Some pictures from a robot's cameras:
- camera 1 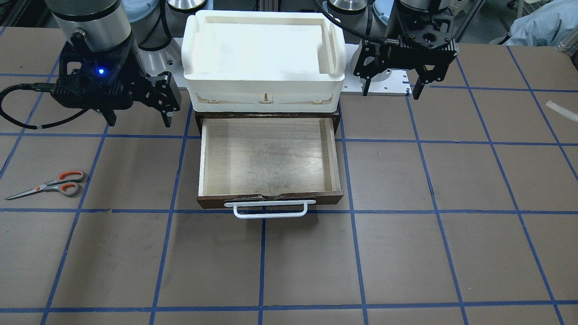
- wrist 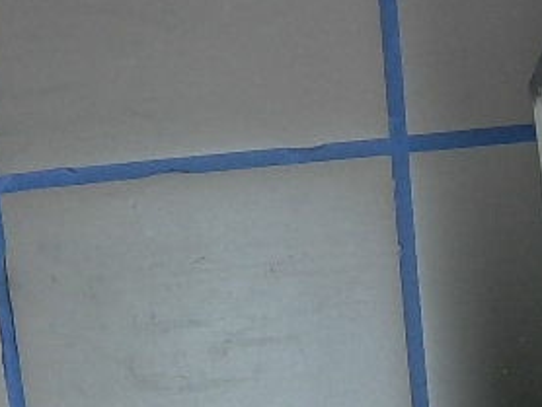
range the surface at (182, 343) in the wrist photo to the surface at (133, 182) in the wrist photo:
9.8 cm
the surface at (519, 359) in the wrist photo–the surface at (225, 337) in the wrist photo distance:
17.1 cm
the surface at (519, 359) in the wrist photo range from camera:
50.4 cm
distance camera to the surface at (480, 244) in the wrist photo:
50.7 cm
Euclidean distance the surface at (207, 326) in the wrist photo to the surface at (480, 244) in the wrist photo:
16.5 cm
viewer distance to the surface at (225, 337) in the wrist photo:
53.4 cm
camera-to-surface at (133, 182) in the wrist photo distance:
54.1 cm
